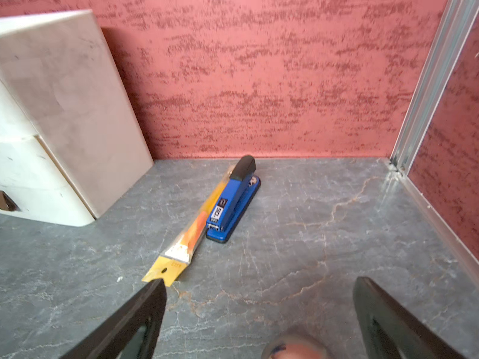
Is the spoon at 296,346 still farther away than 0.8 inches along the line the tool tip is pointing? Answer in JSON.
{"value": true}

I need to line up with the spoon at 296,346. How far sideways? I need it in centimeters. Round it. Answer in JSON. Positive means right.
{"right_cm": 4}

